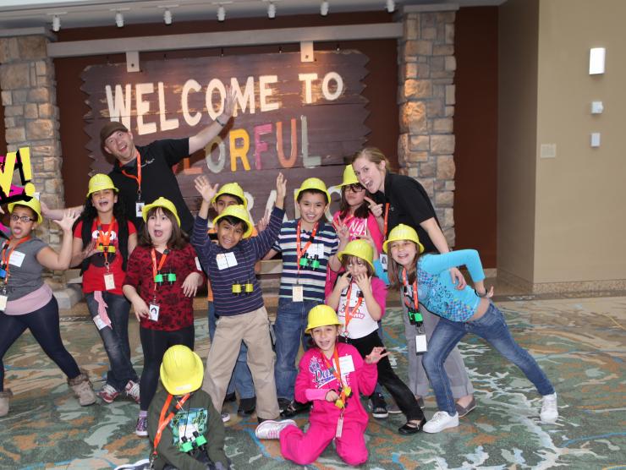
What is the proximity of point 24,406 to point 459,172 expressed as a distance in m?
4.73

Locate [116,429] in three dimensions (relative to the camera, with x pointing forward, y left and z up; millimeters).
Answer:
(3281, 1077, -1063)

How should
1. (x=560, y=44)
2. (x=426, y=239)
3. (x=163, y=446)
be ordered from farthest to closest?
(x=560, y=44) > (x=426, y=239) > (x=163, y=446)

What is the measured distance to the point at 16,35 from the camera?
5.75 metres

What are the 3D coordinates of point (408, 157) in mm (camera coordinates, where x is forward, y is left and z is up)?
(5957, -946, 769)

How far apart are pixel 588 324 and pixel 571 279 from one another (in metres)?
1.15

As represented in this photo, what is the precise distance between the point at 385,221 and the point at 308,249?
1.57 feet

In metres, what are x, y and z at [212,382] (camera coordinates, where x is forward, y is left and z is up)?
(3.16, 0.53, -0.78)

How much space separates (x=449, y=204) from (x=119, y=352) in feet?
11.9

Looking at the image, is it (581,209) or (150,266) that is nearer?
(150,266)

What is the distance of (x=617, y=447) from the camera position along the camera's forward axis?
114 inches

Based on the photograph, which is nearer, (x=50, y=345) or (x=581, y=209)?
(x=50, y=345)

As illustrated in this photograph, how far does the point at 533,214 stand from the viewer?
229 inches

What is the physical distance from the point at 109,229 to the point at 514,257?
4294 mm

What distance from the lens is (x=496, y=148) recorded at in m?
6.51

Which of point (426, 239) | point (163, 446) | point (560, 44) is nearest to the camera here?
point (163, 446)

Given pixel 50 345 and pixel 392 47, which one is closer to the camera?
pixel 50 345

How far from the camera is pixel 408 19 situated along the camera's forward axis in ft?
18.8

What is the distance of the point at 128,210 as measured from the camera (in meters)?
3.78

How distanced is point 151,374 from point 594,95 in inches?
188

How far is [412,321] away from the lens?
3.15m

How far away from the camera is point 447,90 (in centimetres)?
584

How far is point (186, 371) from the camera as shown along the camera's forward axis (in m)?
2.55
